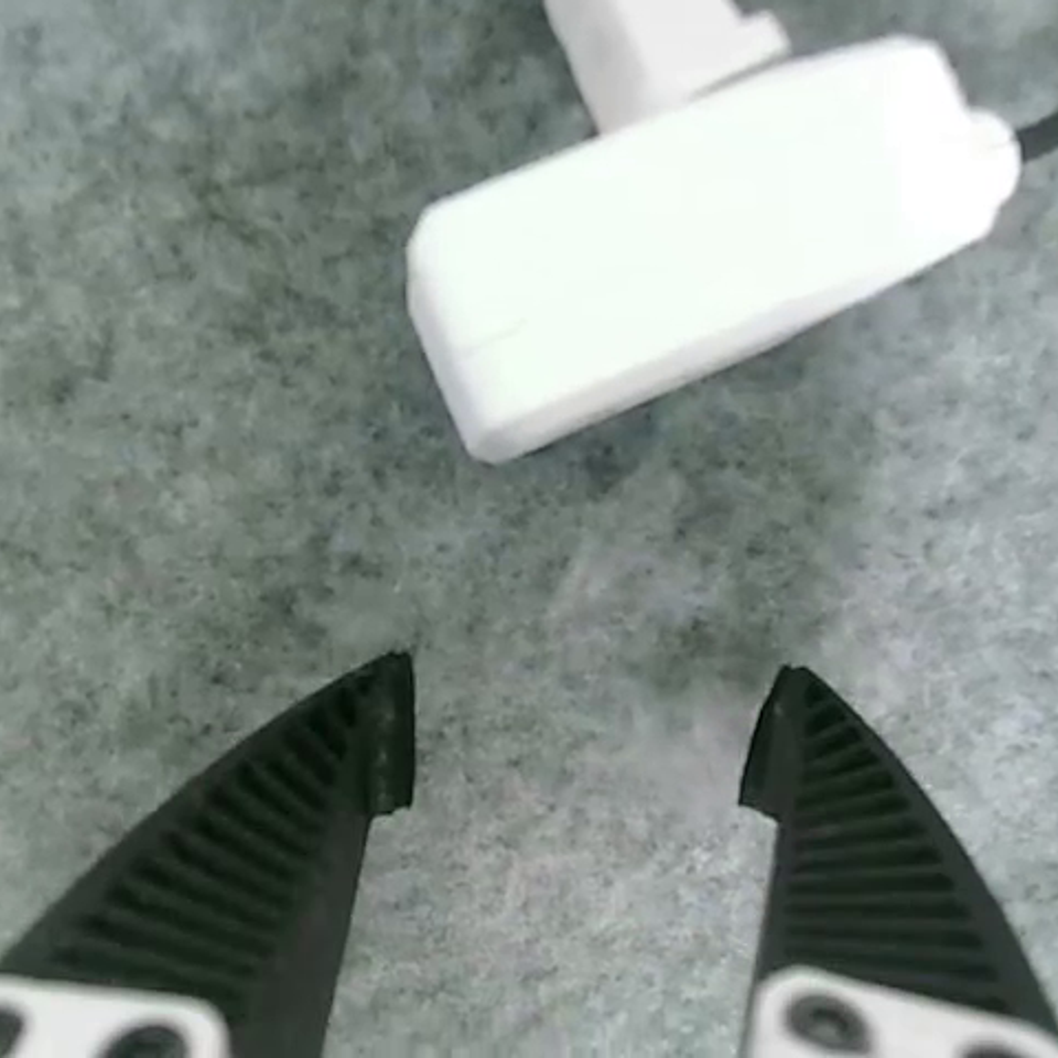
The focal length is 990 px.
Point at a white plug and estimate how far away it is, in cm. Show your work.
Position in the image: (653, 254)
Opposite edges: (663, 112), (764, 347)
Apparent size = √((764 − 663)² + (347 − 112)²) = 256 px
Physical size ≈ 2.1 cm
Distance = focal length × physical size ÷ apparent size = 990 × 2.1 ÷ 256 = 8.1 cm
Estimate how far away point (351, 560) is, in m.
0.124
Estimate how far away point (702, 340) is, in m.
0.082
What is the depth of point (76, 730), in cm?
13.0
